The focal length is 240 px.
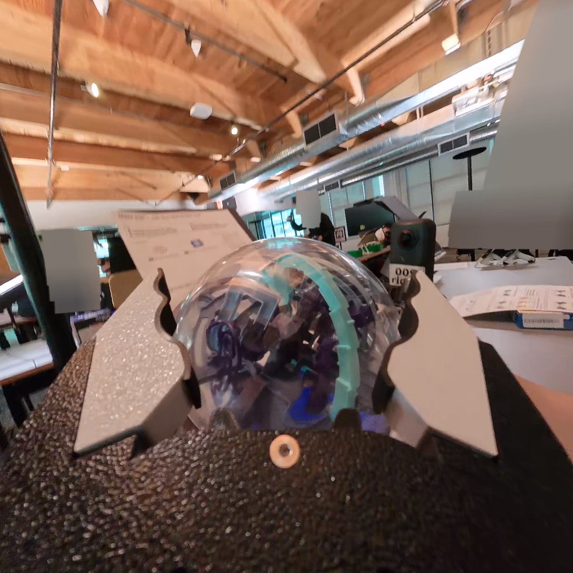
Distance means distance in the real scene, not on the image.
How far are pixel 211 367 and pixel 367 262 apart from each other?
153.18 inches

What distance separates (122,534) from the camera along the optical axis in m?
0.040

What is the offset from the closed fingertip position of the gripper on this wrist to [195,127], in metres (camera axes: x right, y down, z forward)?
(-1.664, -2.900, 4.265)

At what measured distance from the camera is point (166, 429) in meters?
0.064

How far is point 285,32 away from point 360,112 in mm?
1419

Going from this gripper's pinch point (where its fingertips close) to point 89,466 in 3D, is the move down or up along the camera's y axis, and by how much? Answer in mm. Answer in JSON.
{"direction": "down", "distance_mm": 53}

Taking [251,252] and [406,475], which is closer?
[406,475]

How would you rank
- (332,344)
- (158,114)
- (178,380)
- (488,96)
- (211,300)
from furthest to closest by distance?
(488,96) → (158,114) → (211,300) → (332,344) → (178,380)

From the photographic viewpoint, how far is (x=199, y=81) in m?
3.195

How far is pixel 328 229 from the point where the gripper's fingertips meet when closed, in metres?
4.107

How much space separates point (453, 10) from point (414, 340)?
4480mm

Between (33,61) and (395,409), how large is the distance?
12.145 ft

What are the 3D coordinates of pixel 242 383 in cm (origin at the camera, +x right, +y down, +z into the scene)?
(-2.5, 5.4, 13.4)

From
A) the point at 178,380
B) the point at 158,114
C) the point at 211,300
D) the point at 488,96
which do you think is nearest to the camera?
the point at 178,380

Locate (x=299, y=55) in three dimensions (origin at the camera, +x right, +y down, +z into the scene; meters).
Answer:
(0.152, -2.640, 2.753)

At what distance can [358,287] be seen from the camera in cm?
14.7

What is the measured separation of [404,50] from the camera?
3389 millimetres

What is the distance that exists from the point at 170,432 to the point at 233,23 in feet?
10.468

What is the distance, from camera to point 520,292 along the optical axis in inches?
32.43

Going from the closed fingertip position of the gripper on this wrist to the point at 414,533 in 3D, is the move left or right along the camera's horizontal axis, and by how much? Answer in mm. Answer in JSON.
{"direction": "right", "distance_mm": 21}

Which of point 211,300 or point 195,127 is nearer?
point 211,300

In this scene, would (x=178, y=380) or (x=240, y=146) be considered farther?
(x=240, y=146)

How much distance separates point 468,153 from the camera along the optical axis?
3543 mm

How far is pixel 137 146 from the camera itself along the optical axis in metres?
4.719

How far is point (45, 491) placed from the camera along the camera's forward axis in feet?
0.155

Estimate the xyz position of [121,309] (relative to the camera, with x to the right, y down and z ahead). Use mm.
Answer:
(-65, 9, 95)

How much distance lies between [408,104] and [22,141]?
578.9cm
